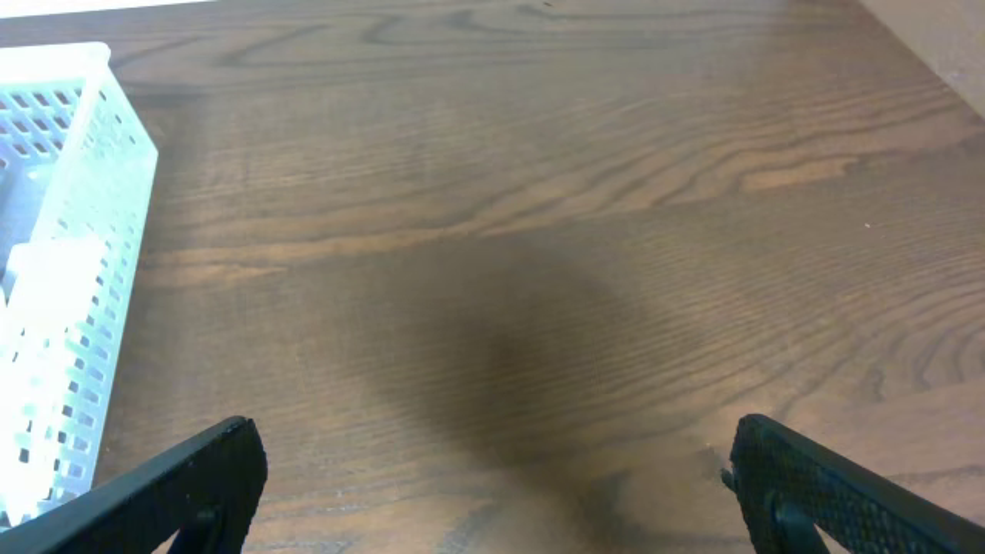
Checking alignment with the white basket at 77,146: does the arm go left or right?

left

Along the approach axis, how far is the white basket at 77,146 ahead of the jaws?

21.7 cm

